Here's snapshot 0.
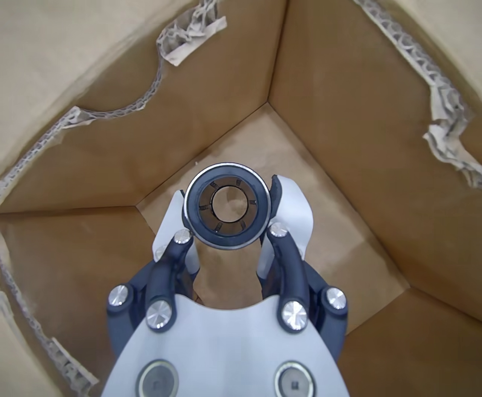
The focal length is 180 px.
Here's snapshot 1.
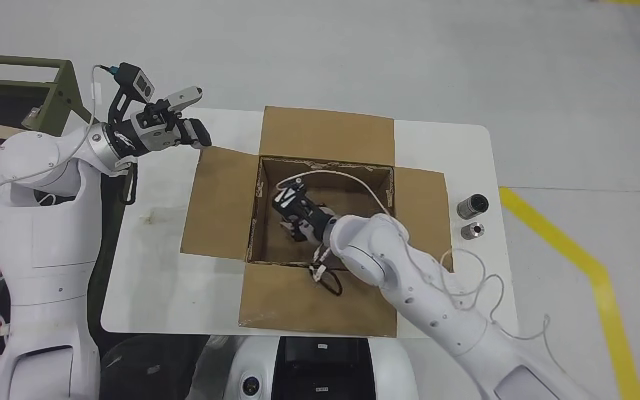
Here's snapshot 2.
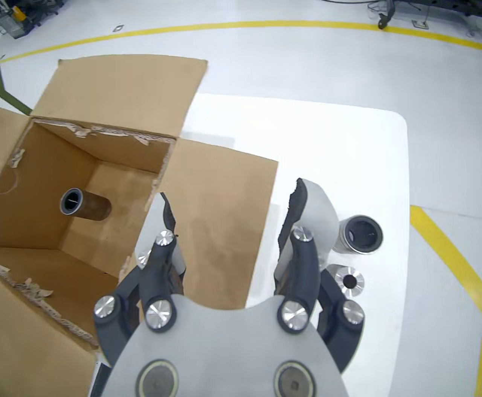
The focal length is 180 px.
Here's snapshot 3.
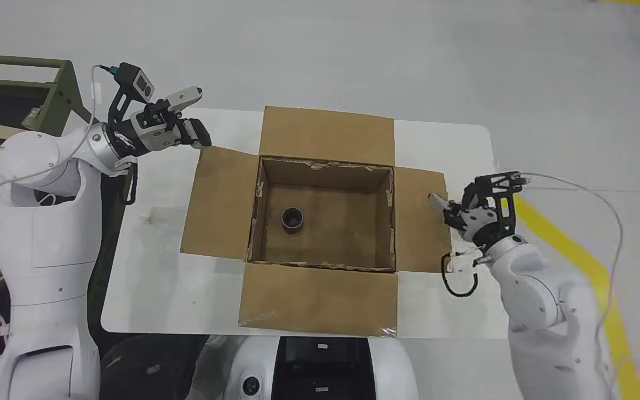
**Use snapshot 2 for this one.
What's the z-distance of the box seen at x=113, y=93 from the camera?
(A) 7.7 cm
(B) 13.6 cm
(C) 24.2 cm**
C

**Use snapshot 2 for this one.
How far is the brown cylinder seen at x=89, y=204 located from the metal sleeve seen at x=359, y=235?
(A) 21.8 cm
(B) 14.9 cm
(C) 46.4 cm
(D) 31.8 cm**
C

